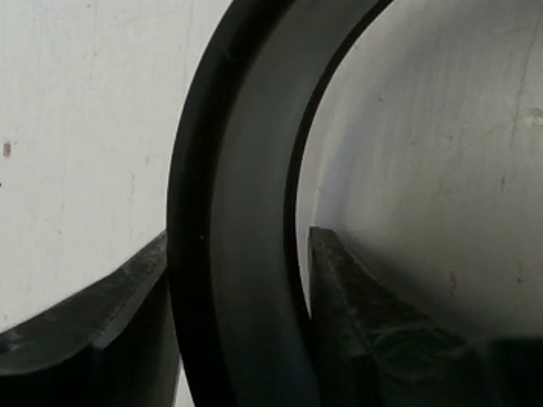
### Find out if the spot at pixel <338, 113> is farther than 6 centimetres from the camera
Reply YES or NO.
YES.

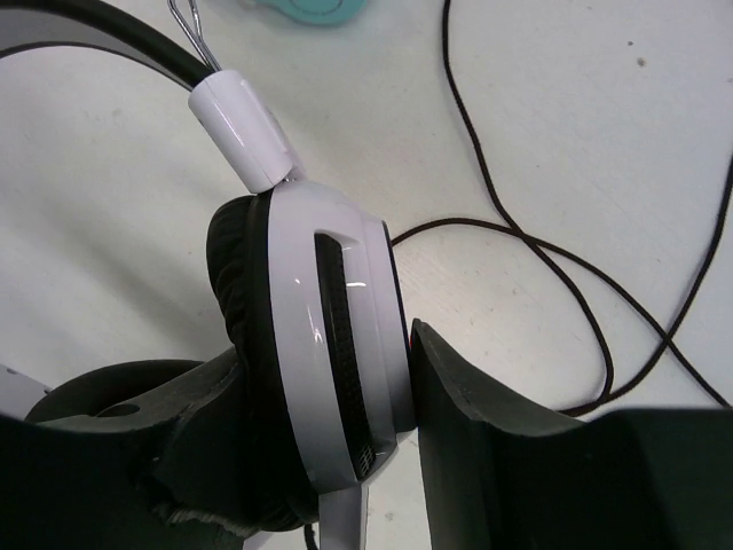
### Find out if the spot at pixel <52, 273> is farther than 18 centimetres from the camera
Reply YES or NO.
YES.

